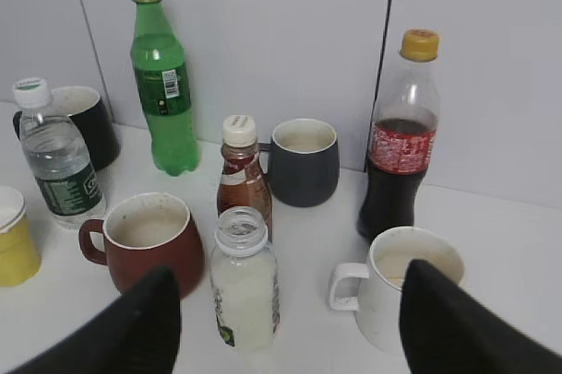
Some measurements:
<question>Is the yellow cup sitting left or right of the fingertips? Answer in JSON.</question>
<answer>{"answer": "left"}</answer>
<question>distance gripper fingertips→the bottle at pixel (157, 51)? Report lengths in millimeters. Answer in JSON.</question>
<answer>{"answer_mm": 438}</answer>
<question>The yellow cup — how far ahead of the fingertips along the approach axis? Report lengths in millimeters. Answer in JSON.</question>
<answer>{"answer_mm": 285}</answer>
